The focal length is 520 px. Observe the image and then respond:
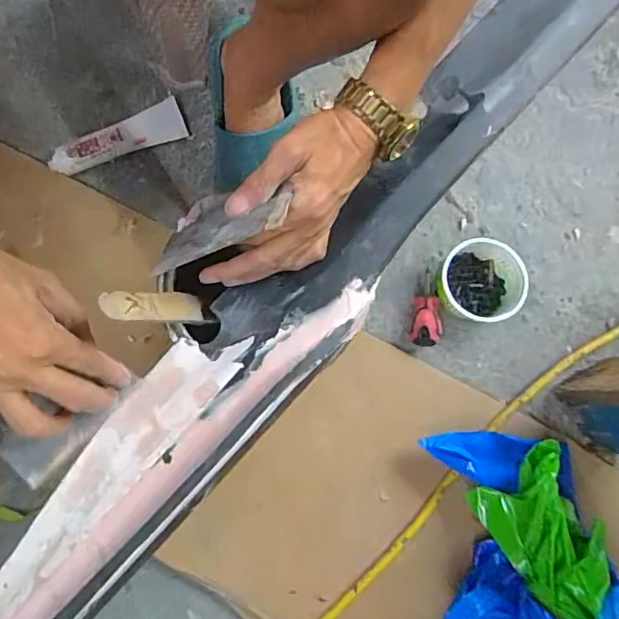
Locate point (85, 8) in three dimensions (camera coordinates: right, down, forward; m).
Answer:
(-0.301, -0.402, 0.660)

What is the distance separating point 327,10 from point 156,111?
0.360 m

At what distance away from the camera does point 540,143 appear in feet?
2.332

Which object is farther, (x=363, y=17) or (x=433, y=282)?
(x=433, y=282)

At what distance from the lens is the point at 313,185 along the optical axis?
355mm

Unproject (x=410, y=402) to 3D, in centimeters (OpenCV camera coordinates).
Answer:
(10.8, 10.4, 61.7)

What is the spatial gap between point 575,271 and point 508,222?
0.097m

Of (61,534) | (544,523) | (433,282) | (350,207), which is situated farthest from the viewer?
(433,282)

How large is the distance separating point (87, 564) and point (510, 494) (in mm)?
395

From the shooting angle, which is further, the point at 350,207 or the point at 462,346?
the point at 462,346

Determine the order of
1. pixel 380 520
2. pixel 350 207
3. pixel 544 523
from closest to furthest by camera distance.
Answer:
pixel 350 207, pixel 544 523, pixel 380 520

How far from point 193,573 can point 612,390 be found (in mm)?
464

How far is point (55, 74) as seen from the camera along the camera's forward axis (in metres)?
0.637

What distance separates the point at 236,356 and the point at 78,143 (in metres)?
0.386

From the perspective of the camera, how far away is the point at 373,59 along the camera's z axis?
372mm

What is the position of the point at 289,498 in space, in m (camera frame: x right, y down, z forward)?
(-0.027, 0.206, 0.577)

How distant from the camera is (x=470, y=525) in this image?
0.598 metres

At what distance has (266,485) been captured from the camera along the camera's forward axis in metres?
0.577

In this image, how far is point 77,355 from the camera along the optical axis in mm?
310

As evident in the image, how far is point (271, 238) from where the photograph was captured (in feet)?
1.204

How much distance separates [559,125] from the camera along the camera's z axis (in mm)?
719

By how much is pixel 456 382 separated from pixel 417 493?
0.135m

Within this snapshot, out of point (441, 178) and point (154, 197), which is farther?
point (154, 197)
